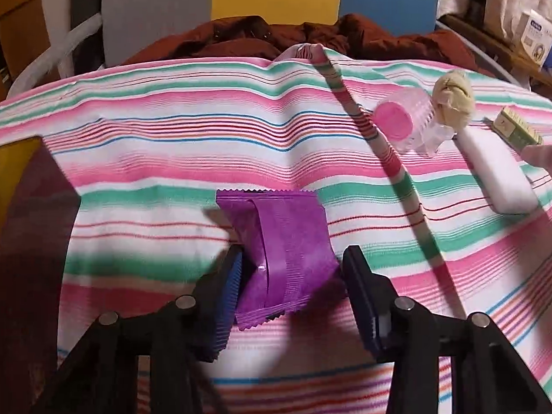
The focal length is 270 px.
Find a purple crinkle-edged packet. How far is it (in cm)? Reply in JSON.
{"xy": [282, 230], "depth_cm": 10.7}
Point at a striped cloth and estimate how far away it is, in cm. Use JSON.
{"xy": [146, 140], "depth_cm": 17.4}
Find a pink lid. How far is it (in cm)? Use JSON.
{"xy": [390, 116], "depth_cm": 18.6}
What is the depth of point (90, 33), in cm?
52.7
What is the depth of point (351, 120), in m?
0.216
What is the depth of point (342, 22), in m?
0.624
